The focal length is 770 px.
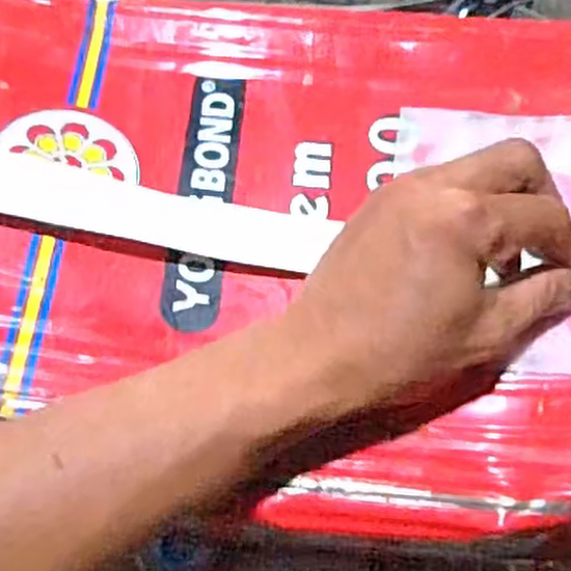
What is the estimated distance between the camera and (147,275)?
34.1 centimetres

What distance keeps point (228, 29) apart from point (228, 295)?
14.8 centimetres

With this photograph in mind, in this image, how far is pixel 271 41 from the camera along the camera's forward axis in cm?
39.9

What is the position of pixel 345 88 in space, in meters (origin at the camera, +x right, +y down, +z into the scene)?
(0.029, -0.099, 0.391)

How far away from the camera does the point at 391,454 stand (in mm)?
319

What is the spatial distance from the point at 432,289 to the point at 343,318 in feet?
0.110

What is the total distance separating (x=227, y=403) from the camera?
269mm

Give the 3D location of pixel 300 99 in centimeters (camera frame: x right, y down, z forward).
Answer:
(0.7, -9.3, 38.8)

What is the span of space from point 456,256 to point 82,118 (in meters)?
0.196

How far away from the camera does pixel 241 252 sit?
1.159 feet

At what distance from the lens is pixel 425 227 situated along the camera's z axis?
281 mm

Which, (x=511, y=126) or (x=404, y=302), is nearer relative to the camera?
(x=404, y=302)

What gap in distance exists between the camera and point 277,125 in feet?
1.251

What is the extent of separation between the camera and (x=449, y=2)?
1.109 meters

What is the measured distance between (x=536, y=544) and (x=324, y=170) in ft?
1.649

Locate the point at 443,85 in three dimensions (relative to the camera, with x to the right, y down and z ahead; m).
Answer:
(0.079, -0.100, 0.393)

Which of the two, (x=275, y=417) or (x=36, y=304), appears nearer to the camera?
(x=275, y=417)

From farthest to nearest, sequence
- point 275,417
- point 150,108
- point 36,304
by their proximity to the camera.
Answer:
point 150,108 → point 36,304 → point 275,417

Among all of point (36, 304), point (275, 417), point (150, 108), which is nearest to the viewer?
point (275, 417)

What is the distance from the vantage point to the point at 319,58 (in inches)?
15.58

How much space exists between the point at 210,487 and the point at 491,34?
0.274m

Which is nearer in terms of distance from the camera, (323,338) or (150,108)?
(323,338)

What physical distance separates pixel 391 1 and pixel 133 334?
94.8 centimetres
